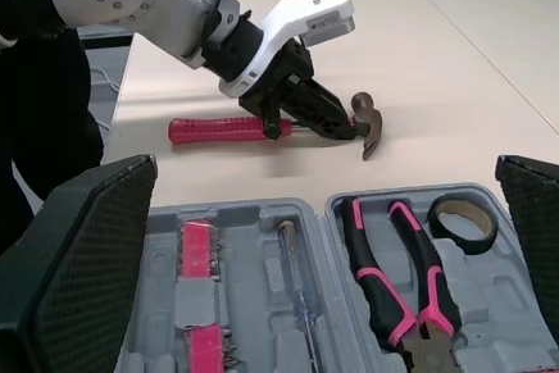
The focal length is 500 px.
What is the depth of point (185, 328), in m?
0.255
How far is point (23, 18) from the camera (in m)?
0.309
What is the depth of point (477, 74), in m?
0.520
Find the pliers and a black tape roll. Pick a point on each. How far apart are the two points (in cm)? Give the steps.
Pliers: pixel (418, 337), depth ≈ 25.5 cm
Black tape roll: pixel (446, 204), depth ≈ 33.6 cm
Gap across the image ≈ 6.9 cm
Depth gap = 33.6 − 25.5 = 8.1 cm
Straight-line distance = √(gap across the image² + depth gap²) = √(6.9² + 8.1²) = 10.6 cm
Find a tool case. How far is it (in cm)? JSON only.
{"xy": [504, 339], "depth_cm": 26.1}
